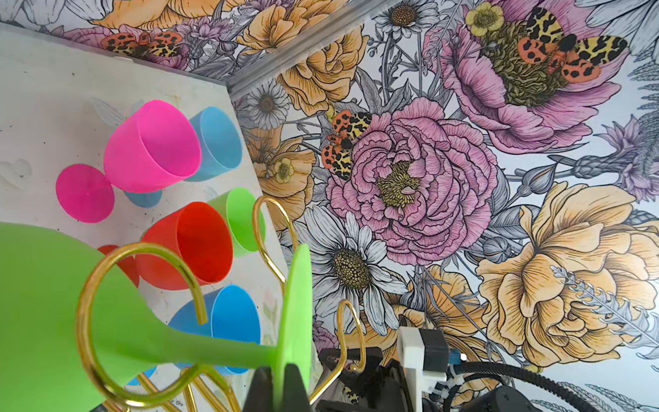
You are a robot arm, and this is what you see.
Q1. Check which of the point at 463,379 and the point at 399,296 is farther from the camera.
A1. the point at 399,296

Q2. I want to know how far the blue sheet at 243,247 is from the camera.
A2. I can't tell, because I don't see any blue sheet.

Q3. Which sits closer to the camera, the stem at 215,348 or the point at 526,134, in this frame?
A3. the stem at 215,348

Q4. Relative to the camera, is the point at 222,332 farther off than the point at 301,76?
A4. no

